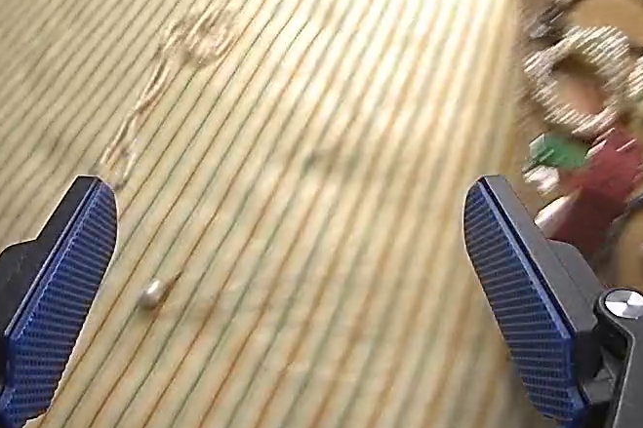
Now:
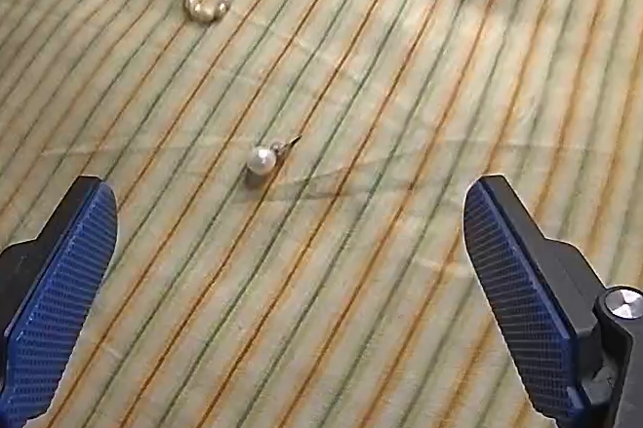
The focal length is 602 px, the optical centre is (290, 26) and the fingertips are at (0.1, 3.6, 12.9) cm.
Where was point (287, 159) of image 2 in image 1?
[172, 290]
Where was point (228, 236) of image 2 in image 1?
[131, 346]
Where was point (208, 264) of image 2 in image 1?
[117, 365]
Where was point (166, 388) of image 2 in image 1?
out of view
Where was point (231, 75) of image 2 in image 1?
[132, 228]
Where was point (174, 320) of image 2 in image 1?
[94, 404]
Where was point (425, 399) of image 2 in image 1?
out of view
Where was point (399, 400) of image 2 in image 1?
out of view
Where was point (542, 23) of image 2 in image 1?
[370, 182]
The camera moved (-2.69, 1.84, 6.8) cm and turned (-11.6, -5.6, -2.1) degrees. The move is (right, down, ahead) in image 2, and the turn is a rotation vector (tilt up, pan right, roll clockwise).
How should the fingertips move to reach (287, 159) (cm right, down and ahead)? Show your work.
Match in image 1: (172, 290)
Lens distortion: too large to triangulate
Estimated depth ≈ 17.7 cm
Right of the camera = (x - centre x) * depth / focal length = (287 - 290) * 17.7 / 602 = -0.1 cm
Down from the camera = (y - centre y) * depth / focal length = (159 - 26) * 17.7 / 602 = 3.9 cm
From the fingertips = (right, down, depth) - fingertips = (-0.1, 3.9, 17.7) - (0.1, 3.6, 12.9) = (-0.2, 0.3, 4.8) cm
Between the fingers? no
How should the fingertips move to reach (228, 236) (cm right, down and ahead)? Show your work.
Match in image 1: (131, 346)
Lens distortion: too large to triangulate
Estimated depth ≈ 16.6 cm
Right of the camera ≈ -1.8 cm
Down from the camera ≈ 6.1 cm
From the fingertips = (right, down, depth) - fingertips = (-1.8, 6.1, 16.6) - (0.1, 3.6, 12.9) = (-1.9, 2.5, 3.7) cm
Between the fingers? no
